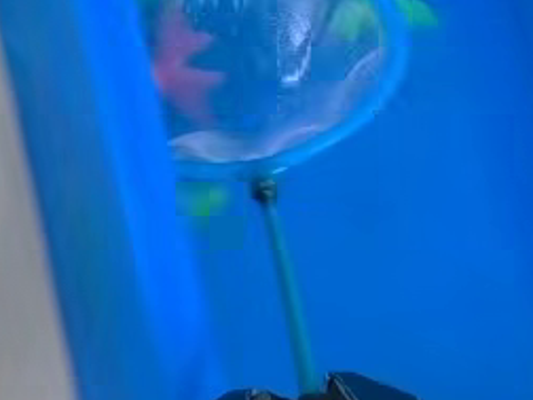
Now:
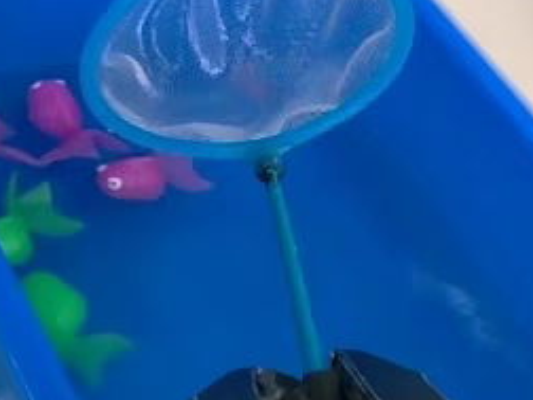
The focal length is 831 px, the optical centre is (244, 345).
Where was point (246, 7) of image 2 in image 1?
out of view
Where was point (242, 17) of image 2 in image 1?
out of view
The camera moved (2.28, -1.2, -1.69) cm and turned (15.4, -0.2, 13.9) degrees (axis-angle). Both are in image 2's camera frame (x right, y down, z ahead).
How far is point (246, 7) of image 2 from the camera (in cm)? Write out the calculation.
Same point in image 1: out of view, so can't triangulate
Depth ≈ 19.0 cm
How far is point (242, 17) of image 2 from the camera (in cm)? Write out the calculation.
Same point in image 1: out of view, so can't triangulate
Depth ≈ 19.1 cm
